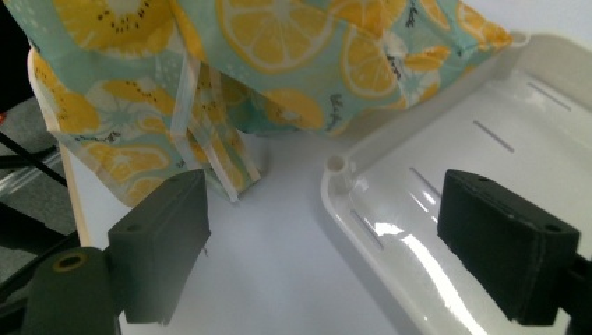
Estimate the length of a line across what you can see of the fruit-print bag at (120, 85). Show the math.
Physical span ≈ 7.2 cm
Edges: (43, 111), (181, 65)
Apparent span = √((181 − 43)² + (111 − 65)²) = 145 px
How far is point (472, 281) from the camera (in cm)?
18.8
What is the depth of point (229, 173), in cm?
22.1
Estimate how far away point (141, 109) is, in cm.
16.0
